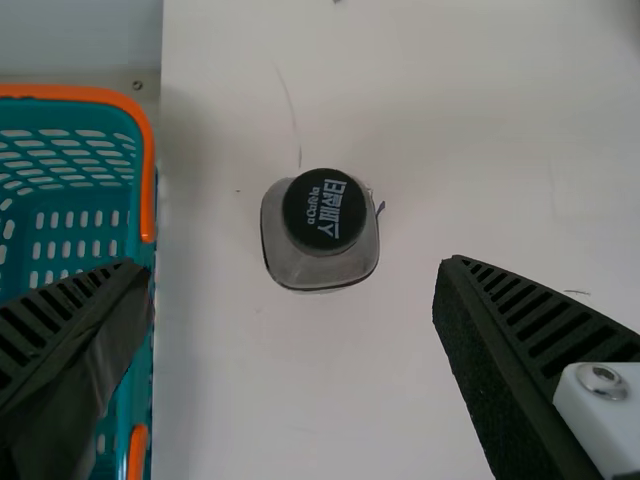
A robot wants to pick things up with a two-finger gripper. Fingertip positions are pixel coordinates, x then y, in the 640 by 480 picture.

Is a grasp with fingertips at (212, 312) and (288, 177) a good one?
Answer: No

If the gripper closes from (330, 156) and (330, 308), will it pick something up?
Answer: Yes

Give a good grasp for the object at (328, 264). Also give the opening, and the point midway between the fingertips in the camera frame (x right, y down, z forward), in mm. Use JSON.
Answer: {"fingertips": [[308, 312], [317, 153]], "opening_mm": 85, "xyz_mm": [-3, -2, 205]}

